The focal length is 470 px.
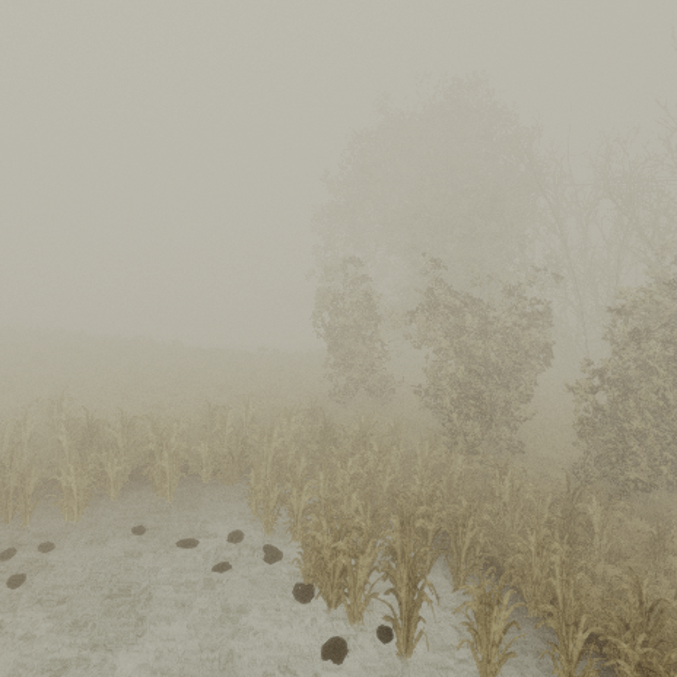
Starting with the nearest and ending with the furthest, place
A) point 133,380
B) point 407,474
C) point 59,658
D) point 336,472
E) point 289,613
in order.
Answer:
point 59,658, point 289,613, point 336,472, point 407,474, point 133,380

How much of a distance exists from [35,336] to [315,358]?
1653 cm

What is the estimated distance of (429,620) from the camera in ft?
30.0

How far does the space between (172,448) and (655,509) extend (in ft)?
39.1

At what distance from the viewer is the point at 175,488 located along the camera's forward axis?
1188 cm

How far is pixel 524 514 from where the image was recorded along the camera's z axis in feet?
40.1

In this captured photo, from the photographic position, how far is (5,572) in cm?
910

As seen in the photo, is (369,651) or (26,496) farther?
(26,496)

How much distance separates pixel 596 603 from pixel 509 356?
6.80 meters

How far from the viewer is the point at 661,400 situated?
38.9ft

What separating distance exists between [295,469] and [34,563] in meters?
5.82

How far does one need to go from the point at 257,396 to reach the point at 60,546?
952cm

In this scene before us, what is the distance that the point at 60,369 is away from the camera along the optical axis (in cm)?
1985

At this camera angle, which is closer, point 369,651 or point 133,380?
point 369,651

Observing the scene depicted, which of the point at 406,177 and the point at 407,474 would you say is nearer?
the point at 407,474

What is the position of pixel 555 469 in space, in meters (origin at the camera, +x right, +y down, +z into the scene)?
(6.31, 3.73, 14.65)

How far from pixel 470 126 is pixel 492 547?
79.4ft

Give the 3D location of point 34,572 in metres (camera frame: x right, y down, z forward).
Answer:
(-5.88, 4.46, 9.19)

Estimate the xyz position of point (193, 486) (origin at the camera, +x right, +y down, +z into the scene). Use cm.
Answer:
(-390, 387, 1270)

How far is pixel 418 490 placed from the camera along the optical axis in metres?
11.0

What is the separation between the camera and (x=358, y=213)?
2808cm

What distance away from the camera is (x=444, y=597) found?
972 centimetres

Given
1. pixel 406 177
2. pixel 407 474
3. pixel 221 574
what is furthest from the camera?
pixel 406 177
